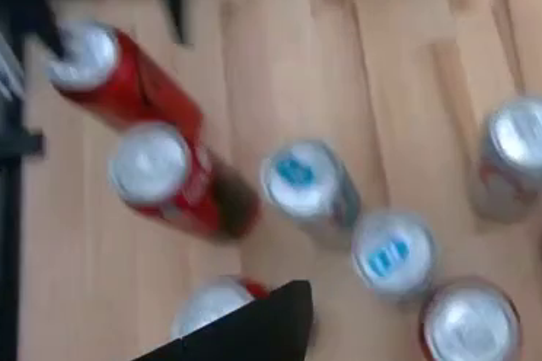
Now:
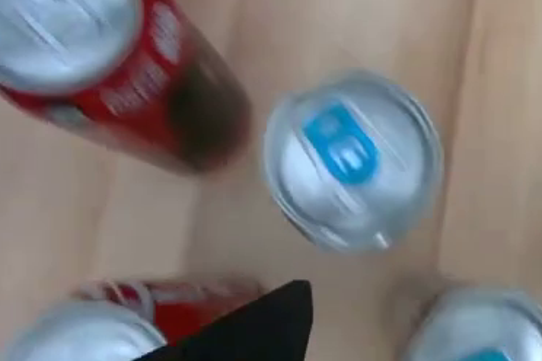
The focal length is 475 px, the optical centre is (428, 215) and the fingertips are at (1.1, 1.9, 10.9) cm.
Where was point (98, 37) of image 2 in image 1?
[174, 169]
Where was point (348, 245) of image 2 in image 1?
[313, 212]
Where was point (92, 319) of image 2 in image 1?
[215, 287]
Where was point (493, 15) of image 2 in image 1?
[381, 84]
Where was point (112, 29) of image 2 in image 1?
[179, 164]
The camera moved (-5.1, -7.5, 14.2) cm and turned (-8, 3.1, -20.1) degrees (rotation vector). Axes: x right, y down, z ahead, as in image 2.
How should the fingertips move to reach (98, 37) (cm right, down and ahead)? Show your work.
In image 1: (174, 169)
Lens distortion: small
Without the rotation = (174, 169) rotated by (8, -3.1, 20.1) degrees = (176, 3)
Parallax in x = 176 − 98 = 78 px
Pixels from centre = 176 − 428 = -252 px
Depth = (focal length × move right − pixels from centre × move ahead) ÷ parallax = (475 × (-5.1) − (-252) × 14.2) ÷ 78 = (-2422.5 − (-3578.4)) ÷ 78 = 1155.9 ÷ 78 = 14.8 cm
Right of the camera ≈ -10.4 cm
Down from the camera ≈ -5.7 cm
Offset = (right, down, depth) − fingertips = (-10.4, -5.7, 14.8) − (1.1, 1.9, 10.9) = (-11.5, -7.6, 3.9) cm
Would the fingertips close on that exact spot? no
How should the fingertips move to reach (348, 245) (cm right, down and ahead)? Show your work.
In image 1: (313, 212)
Lens distortion: small
Without the rotation = (313, 212) rotated by (8, -3.1, 20.1) degrees = (304, 101)
Parallax in y = 101 − 245 = -144 px
Pixels from centre = 101 − 215 = -114 px
Depth = (focal length × move down − pixels from centre × move ahead) ÷ parallax = (475 × (-7.5) − (-114) × 14.2) ÷ (-144) = (-3562.5 − (-1618.8)) ÷ (-144) = -1943.7 ÷ (-144) = 13.5 cm
Right of the camera = (x − centre x) × depth ÷ focal length = (348 − 428) × 13.5 ÷ 475 = -2.3 cm
Down from the camera = (y − centre y) × depth ÷ focal length = (245 − 215) × 13.5 ÷ 475 = 0.9 cm
Offset = (right, down, depth) − fingertips = (-2.3, 0.9, 13.5) − (1.1, 1.9, 10.9) = (-3.4, -1.0, 2.6) cm
Would the fingertips close on that exact spot? no
